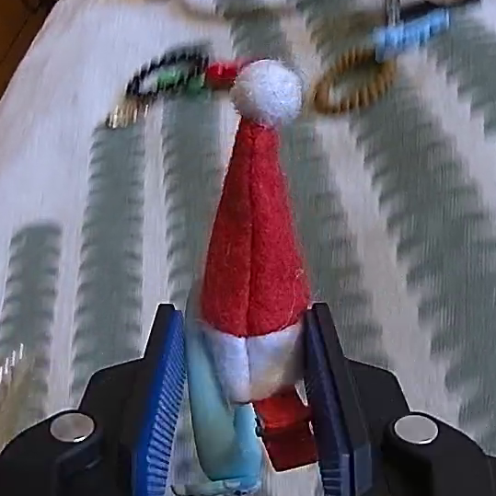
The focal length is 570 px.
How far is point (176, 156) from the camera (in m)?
0.39
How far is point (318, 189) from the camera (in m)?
0.30
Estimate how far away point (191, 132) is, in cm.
39.6
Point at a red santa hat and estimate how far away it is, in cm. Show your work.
Pixel: (252, 296)
Edge pixels: (254, 63), (254, 400)
Apparent size = 400 - 63 = 337 px
Actual size: about 6.7 cm
Depth = focal length * actual size / apparent size = 570 * 6.7 / 337 = 11.3 cm
